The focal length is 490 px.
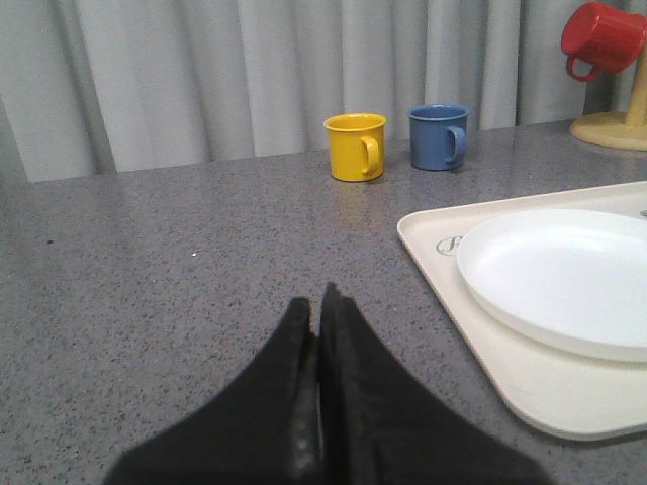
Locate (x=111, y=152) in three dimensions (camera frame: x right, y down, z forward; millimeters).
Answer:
(-308, -99, 723)

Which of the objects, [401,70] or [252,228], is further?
[401,70]

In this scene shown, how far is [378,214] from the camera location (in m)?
0.521

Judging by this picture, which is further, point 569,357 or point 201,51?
point 201,51

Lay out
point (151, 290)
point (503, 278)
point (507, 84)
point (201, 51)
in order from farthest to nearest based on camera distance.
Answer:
1. point (507, 84)
2. point (201, 51)
3. point (151, 290)
4. point (503, 278)

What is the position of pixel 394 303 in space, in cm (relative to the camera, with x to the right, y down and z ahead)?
(5.3, 6.3, 37.4)

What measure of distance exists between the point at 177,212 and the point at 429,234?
288 mm

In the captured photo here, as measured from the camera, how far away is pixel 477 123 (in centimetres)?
77.3

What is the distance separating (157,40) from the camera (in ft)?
2.144

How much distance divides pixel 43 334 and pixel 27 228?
23.9cm

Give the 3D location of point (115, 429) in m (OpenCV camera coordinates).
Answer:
(-0.119, 0.119, 0.284)

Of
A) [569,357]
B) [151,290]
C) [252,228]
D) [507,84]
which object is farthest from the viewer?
[507,84]

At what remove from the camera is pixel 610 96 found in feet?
2.582

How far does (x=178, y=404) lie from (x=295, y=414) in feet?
0.833

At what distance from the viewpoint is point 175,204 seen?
0.594m

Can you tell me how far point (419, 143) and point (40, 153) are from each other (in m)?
0.519

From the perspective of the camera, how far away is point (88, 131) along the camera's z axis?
2.322ft

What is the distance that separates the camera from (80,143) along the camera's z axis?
70.2cm

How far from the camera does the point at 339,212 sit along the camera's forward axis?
0.534m

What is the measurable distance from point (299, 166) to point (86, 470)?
486 millimetres

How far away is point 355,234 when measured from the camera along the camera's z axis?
0.484m

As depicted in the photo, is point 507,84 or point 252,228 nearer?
point 252,228

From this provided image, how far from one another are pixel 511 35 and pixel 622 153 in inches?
8.74
